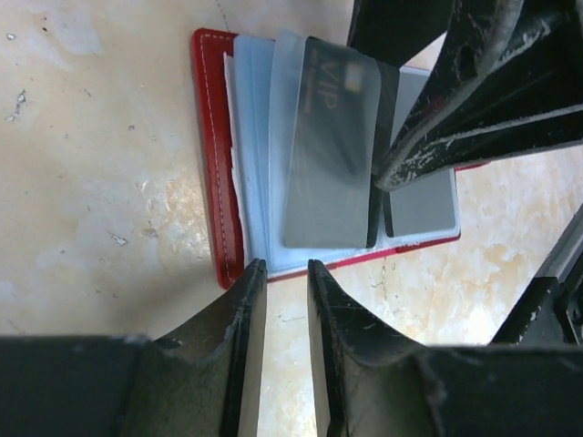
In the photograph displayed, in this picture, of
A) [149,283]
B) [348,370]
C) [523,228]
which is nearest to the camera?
[348,370]

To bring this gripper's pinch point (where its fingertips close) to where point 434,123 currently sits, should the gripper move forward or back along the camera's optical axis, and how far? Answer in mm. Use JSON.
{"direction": "back", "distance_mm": 26}

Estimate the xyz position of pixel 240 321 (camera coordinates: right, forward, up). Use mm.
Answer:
(-13, 96, -25)

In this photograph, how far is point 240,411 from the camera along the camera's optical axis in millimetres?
106

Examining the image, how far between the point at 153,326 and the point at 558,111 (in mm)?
149

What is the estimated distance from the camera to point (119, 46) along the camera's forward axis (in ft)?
0.457

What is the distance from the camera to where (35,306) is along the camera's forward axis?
120mm

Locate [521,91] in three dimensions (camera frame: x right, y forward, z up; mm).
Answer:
(71, 122, 39)

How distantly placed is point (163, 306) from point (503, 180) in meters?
0.250

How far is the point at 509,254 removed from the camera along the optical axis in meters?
0.279

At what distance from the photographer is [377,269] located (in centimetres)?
20.5

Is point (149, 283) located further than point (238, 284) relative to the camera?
Yes

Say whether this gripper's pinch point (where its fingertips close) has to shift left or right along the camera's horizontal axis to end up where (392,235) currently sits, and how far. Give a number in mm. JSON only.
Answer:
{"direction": "right", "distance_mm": 52}

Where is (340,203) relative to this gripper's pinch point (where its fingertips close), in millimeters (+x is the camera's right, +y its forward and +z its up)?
(24, 27, 26)

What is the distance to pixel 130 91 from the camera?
14.1 cm

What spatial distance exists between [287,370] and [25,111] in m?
0.138

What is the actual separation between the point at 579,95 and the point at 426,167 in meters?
0.053

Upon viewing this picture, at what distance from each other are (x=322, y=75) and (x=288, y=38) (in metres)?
0.020

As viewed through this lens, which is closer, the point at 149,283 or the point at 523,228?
the point at 149,283

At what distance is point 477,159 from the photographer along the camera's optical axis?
15.0 centimetres

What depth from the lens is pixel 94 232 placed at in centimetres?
13.1

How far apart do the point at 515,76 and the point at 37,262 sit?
0.157 meters

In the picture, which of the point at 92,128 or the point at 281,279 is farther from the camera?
the point at 281,279

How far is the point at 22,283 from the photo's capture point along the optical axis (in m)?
0.118

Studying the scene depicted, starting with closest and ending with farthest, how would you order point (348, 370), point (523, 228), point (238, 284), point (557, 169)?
point (348, 370), point (238, 284), point (523, 228), point (557, 169)

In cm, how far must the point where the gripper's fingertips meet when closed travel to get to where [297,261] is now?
2.0

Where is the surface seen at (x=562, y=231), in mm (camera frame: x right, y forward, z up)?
(229, 333, -11)
